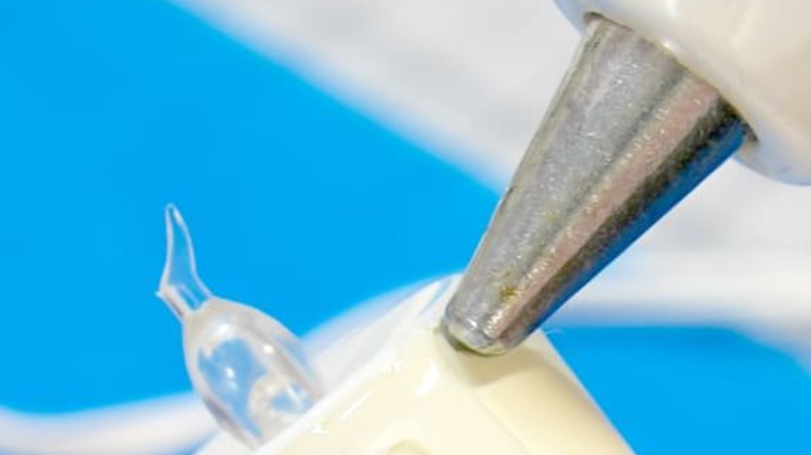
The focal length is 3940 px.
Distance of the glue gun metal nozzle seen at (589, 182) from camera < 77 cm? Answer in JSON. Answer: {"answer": true}
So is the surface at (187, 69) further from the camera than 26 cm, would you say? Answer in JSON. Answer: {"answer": true}
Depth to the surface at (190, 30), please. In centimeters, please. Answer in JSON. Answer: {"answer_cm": 53.9}
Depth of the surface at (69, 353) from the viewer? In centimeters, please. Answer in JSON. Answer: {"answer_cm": 50.3}
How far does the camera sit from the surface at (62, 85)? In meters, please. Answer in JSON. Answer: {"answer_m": 0.532}
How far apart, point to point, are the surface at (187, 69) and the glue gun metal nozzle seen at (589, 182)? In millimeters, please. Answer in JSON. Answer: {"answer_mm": 231}
